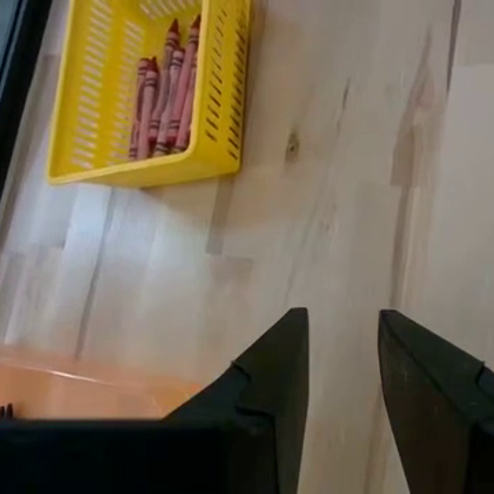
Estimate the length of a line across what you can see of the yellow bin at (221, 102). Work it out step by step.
Real span ≈ 11.6 cm
Edges: (56, 93), (246, 93)
Span in the image = 246 - 56 = 190 px
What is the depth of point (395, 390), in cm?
9.0
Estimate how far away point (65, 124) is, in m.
0.270
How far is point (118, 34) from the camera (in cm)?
30.5
